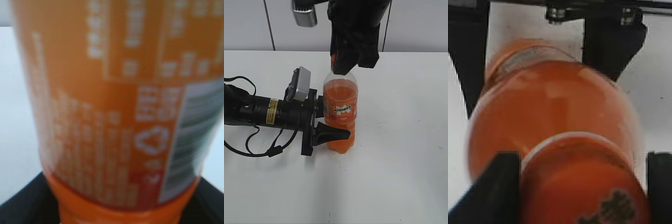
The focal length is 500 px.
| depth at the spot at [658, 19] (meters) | 0.342 |
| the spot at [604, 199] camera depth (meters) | 0.103 |
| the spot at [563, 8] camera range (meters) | 0.213 |
